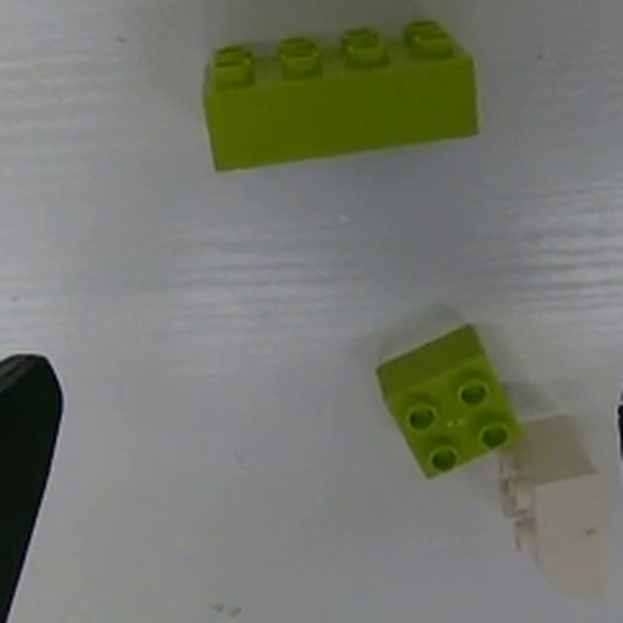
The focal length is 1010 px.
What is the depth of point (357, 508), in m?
0.318
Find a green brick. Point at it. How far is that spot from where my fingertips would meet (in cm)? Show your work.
Where the fingertips would meet: at (323, 383), depth ≈ 14.9 cm
Green brick: at (360, 93), depth ≈ 23.4 cm
Ahead = object depth - fingertip depth = 23.4 - 14.9 = 8.5 cm
Right of the fingertips ≈ 0.5 cm
Down from the fingertips ≈ -5.8 cm
Straight-line distance = √(ahead² + right² + down²) = √(8.5² + 0.5² + (-5.8)²) = 10.3 cm
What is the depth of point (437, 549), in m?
0.329
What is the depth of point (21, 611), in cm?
31.8
